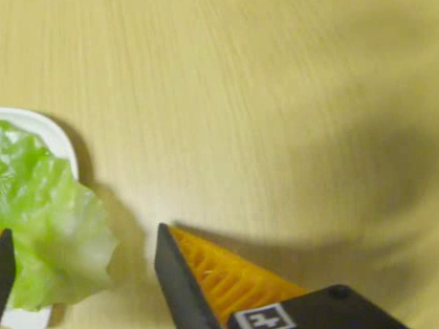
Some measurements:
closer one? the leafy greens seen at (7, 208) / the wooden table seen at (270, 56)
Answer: the leafy greens
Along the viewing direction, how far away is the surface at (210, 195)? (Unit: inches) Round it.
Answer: 7 inches
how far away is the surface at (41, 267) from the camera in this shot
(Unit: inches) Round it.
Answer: 6 inches
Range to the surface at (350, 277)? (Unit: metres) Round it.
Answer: 0.16 metres
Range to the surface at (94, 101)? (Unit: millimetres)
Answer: 189 millimetres
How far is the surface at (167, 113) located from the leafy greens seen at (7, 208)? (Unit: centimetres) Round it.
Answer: 10 centimetres
